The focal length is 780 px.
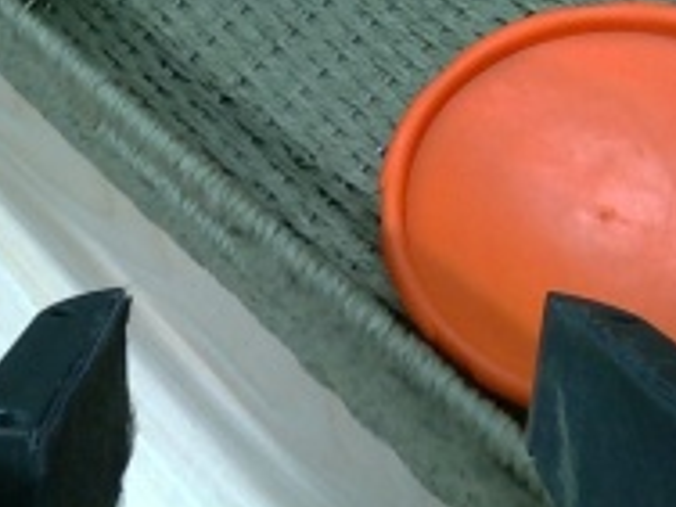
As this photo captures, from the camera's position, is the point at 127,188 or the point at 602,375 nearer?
the point at 602,375

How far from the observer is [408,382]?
162mm

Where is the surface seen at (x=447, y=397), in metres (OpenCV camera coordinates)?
(0.020, 0.027, 0.149)

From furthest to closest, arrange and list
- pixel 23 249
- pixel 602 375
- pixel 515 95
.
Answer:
pixel 23 249 → pixel 515 95 → pixel 602 375

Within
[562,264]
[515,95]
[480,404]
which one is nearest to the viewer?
[480,404]

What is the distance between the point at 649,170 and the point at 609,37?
5.2 cm

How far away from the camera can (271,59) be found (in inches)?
13.31

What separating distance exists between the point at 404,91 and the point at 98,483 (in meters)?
0.26

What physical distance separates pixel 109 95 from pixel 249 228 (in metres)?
0.06

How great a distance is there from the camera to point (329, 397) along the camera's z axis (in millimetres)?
275

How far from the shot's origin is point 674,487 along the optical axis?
0.07m

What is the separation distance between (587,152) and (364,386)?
4.95 inches

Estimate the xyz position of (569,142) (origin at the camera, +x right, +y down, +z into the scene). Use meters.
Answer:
(0.079, -0.038, 0.282)

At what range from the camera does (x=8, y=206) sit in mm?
334

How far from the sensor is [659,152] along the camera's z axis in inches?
10.91

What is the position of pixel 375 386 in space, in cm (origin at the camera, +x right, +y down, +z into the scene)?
(0.9, 3.4, 19.7)

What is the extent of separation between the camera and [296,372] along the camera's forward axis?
28.1 cm

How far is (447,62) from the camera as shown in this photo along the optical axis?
1.060 ft

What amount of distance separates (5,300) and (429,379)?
8.92 inches

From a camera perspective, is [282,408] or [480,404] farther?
[282,408]

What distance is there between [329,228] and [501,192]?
6.4 centimetres

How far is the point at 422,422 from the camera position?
0.600 feet
